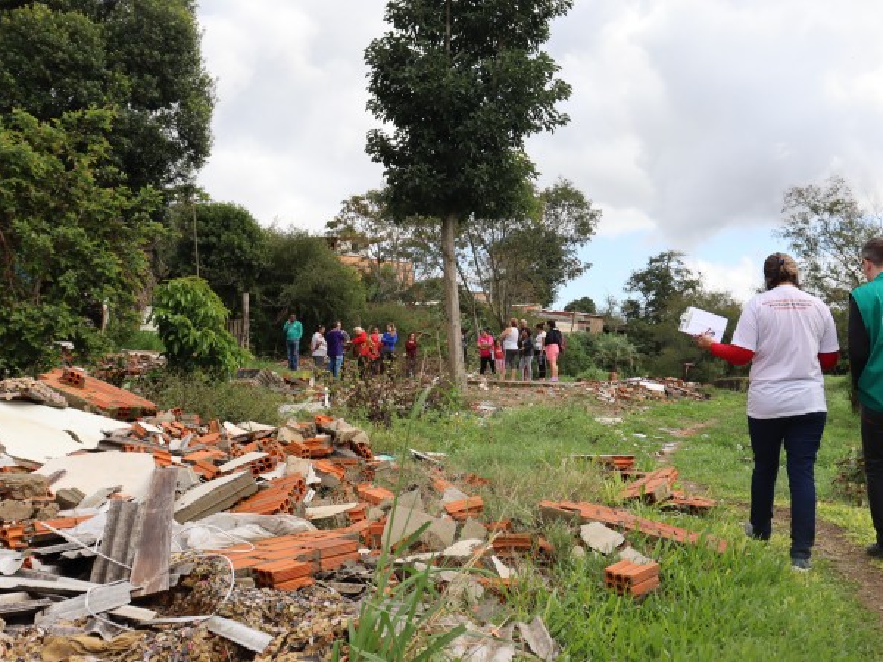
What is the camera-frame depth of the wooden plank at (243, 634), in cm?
243.2
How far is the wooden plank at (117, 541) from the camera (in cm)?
301.8
